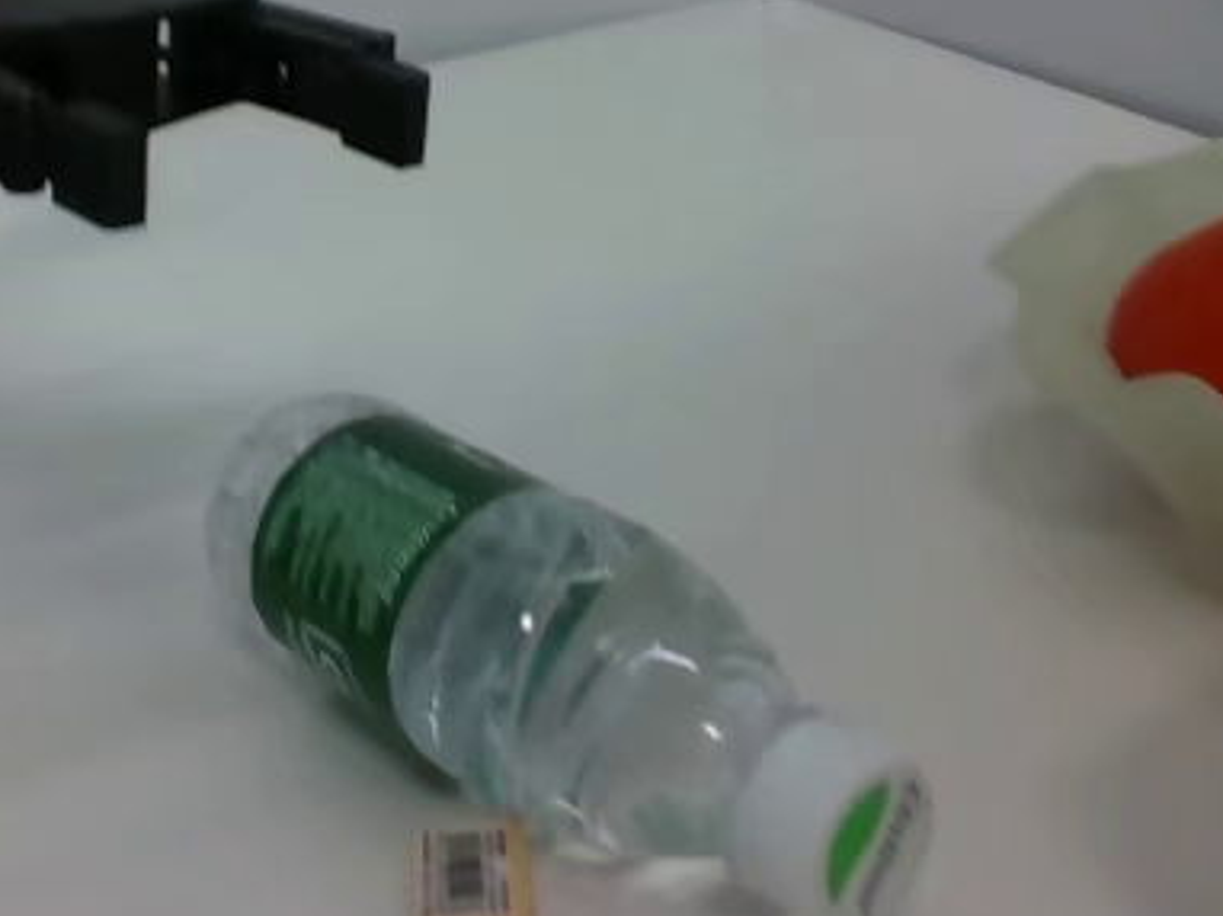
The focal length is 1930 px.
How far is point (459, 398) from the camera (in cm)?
57.5
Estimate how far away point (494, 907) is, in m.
0.34
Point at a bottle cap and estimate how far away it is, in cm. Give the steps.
Position in the image: (834, 811)
Edge pixels: (752, 772), (912, 879)
Size in pixels = √((912 - 752)² + (879 - 772)²) = 192 px
Actual size ≈ 3.4 cm
Distance from the camera = focal length × actual size / size in pixels = 1930 × 3.4 / 192 = 34.2 cm
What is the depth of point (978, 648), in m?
0.42
